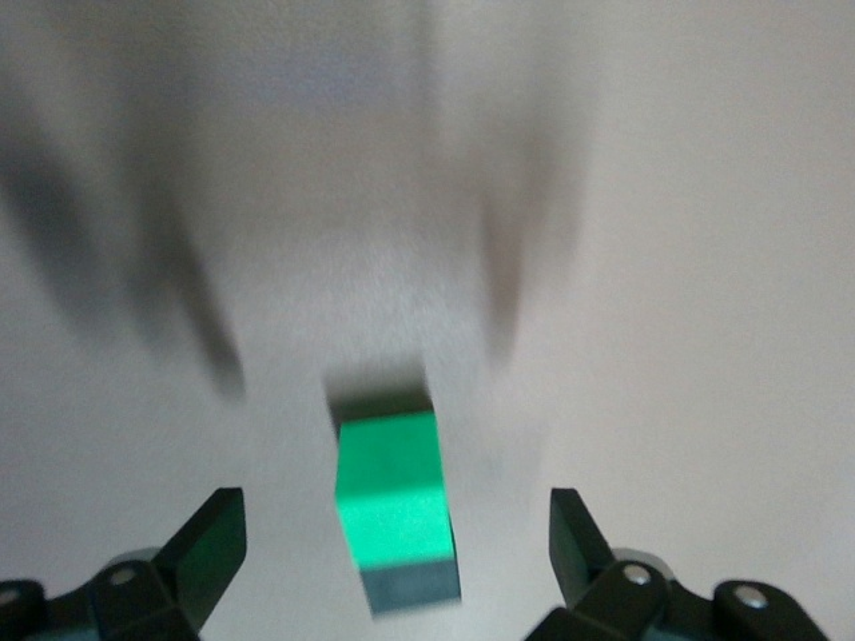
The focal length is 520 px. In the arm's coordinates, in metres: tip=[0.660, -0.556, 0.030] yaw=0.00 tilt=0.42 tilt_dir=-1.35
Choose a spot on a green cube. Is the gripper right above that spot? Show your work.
Green cube: at (381, 398)
Going straight down, the gripper lands at: (398, 513)
Offset right in the image ≈ -0.004 m
Offset up in the image ≈ 0.019 m
Image right, in the arm's axes = (cos(yaw), sin(yaw)) = (cos(0.00), sin(0.00)) = (1.000, 0.000)
Image up, in the arm's axes = (-sin(yaw), cos(yaw)) = (0.000, 1.000)
Move = offset right · image right + offset up · image up = -0.004 · (1.000, 0.000) + 0.019 · (0.000, 1.000) = (-0.004, 0.019) m
Target = tip + move = (0.660, -0.556) + (-0.004, 0.019) = (0.656, -0.537) m
Distance to move = √((-0.004)² + 0.019²) = 0.019 m
Lined up (within 0.02 m)? 0.019 < 0.02, so yes
